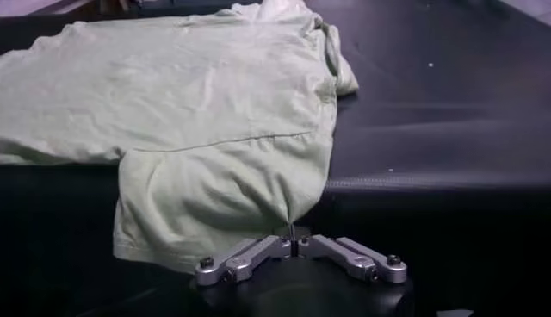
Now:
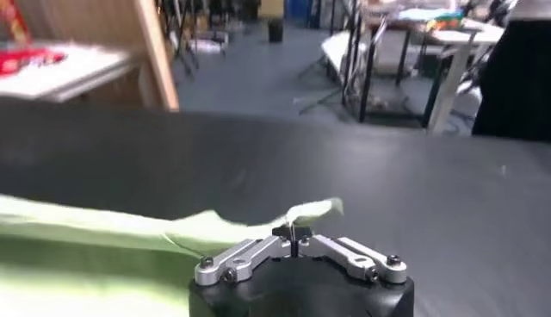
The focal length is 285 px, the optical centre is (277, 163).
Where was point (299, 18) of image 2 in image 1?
out of view
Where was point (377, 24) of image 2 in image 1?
out of view
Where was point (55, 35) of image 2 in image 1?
out of view
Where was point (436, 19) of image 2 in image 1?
out of view
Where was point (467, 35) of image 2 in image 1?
out of view
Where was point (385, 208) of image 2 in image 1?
[346, 32]
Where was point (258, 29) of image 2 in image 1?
out of view
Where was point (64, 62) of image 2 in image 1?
out of view
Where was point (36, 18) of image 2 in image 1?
out of view
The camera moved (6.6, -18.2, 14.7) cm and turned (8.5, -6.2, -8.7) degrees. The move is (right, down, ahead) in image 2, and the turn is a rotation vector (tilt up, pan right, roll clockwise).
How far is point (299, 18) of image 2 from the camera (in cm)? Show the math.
Match in image 1: out of view, so can't triangulate
Estimated depth: about 678.0 cm
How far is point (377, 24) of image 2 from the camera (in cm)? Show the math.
Match in image 1: out of view, so can't triangulate
Estimated depth: about 182.6 cm
